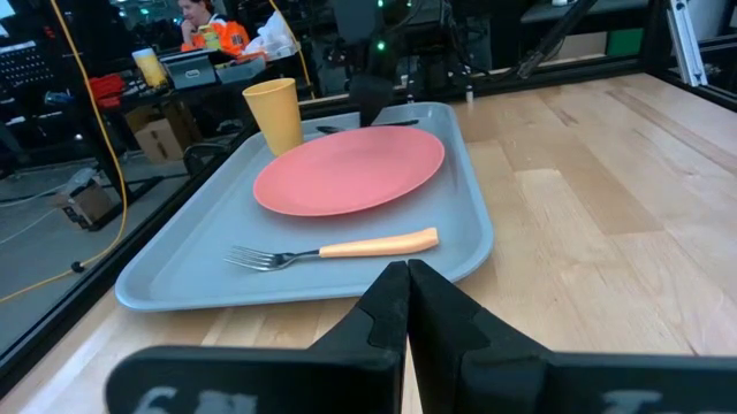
The spot at <171, 281> sits 36.6 centimeters from the camera.
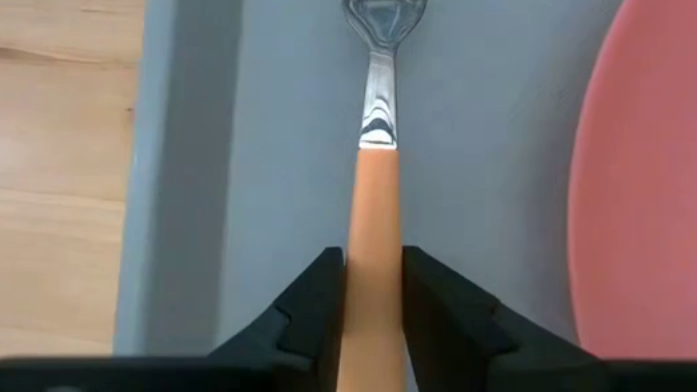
The spot at <317, 63> sits 14.5 centimeters from the camera.
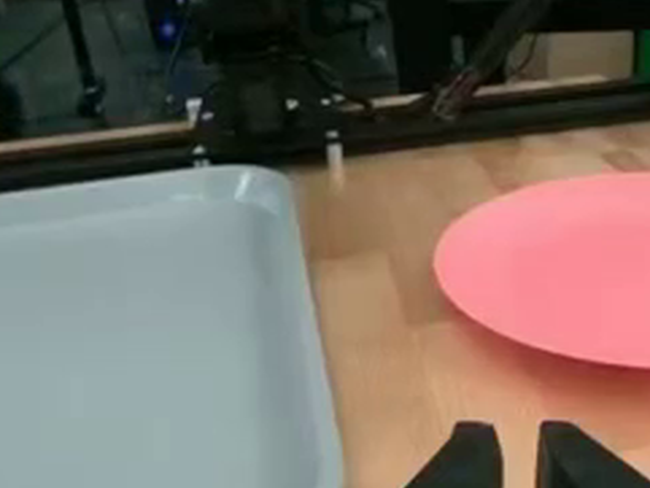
The spot at <387, 349> sits 44.0 centimeters from the camera.
